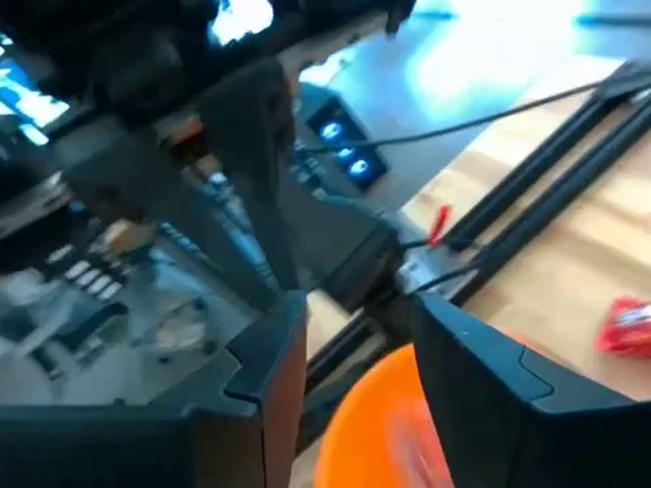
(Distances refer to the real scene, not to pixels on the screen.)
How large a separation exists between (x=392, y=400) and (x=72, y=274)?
1.475 metres

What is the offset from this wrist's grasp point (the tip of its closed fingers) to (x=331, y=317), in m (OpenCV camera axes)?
(-0.003, 0.074, 0.440)

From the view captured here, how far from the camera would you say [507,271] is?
443 millimetres

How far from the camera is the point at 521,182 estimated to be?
0.485 meters

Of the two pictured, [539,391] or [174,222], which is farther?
[174,222]

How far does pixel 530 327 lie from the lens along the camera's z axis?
0.393 m

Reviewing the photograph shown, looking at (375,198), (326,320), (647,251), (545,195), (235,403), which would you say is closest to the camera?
(235,403)

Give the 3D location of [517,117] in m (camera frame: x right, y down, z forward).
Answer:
(0.256, -0.169, 0.582)

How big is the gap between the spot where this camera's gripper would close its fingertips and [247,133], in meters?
0.069

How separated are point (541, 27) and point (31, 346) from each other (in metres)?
2.797

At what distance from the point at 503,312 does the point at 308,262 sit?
196 mm

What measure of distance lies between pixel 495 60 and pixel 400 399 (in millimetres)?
2433

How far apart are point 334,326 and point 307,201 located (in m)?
0.197

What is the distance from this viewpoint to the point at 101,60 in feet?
0.429

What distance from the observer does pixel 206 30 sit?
0.142 m

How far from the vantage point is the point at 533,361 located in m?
0.070

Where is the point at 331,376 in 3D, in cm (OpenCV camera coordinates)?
(0.7, 14.4, 48.2)

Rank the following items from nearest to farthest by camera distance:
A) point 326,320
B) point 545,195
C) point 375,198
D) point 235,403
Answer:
point 235,403
point 545,195
point 326,320
point 375,198

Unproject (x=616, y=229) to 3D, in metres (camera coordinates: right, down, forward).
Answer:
(0.268, -0.013, 0.400)

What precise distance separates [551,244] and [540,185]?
0.271 ft

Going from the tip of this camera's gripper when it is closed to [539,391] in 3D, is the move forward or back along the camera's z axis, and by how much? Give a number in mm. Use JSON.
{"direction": "back", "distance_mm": 48}

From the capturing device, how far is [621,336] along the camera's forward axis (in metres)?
0.323

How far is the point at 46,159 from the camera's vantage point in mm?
149

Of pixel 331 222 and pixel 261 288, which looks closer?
pixel 261 288

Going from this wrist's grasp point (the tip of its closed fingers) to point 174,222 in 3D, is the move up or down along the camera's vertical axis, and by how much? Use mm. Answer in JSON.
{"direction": "up", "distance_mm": 25}

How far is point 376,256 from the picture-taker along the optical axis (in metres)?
0.388

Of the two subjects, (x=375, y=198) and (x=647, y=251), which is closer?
(x=647, y=251)
